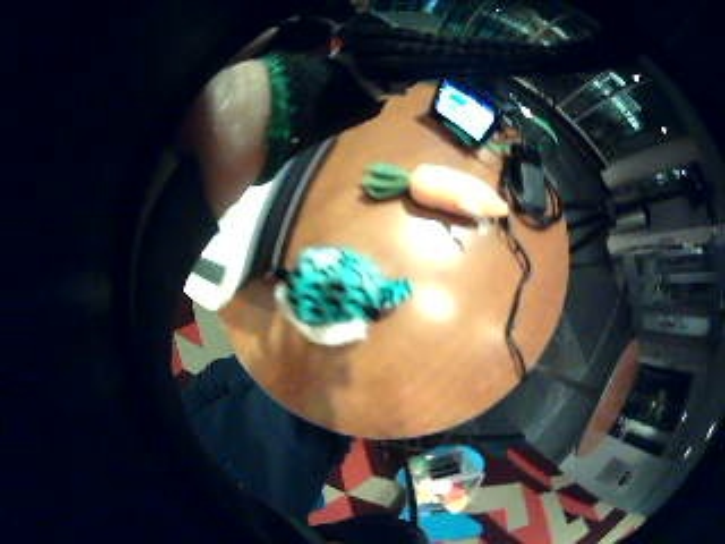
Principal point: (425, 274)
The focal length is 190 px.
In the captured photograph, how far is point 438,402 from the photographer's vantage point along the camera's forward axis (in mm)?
260

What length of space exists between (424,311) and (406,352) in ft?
0.221

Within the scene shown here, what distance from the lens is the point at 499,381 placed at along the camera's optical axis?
0.923 ft

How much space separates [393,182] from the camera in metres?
0.241

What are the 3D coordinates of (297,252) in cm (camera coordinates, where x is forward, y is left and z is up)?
(23.5, 19.1, 3.3)

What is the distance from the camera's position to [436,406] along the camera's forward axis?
0.847 feet

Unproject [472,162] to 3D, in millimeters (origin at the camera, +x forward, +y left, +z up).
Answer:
(304, -90, 214)

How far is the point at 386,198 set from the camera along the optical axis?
27.1 centimetres

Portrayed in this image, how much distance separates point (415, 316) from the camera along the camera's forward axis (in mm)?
266

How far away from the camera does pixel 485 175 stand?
1.005ft

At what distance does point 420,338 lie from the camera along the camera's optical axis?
26.4 centimetres

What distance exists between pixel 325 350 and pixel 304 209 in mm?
219

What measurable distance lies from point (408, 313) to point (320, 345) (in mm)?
144

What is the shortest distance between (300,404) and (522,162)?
59.5 cm

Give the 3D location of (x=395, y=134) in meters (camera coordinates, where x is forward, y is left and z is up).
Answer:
(0.281, 0.056, 0.262)

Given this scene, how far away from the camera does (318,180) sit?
0.249m

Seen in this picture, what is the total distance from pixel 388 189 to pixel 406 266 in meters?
0.116

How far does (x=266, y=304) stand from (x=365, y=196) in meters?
0.236
